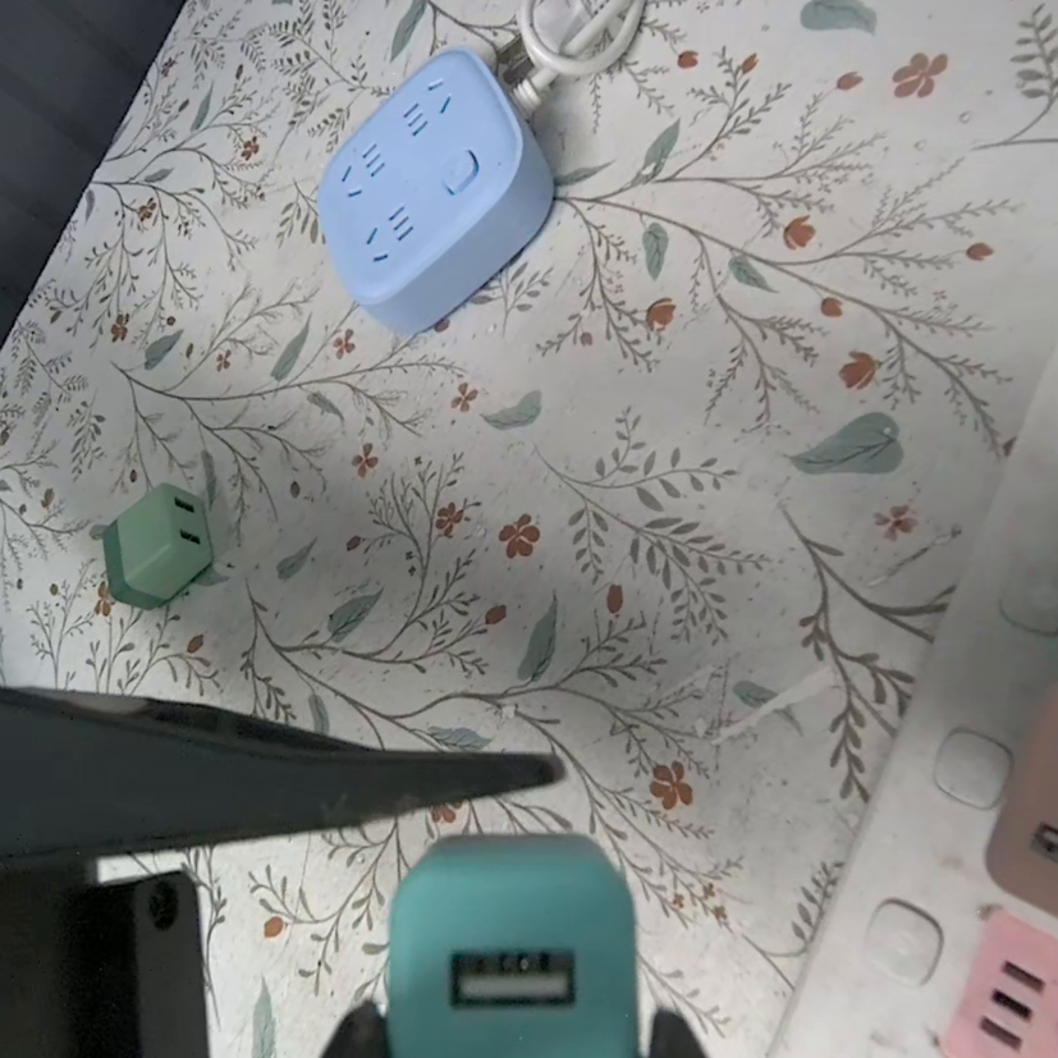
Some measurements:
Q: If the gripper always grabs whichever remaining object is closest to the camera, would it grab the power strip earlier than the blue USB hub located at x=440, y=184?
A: yes
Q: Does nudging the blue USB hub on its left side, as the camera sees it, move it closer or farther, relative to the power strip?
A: closer
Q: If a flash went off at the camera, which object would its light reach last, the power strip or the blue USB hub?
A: the blue USB hub
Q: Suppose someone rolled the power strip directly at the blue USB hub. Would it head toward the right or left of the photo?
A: left
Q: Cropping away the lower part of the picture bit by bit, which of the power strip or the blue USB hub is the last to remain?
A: the blue USB hub
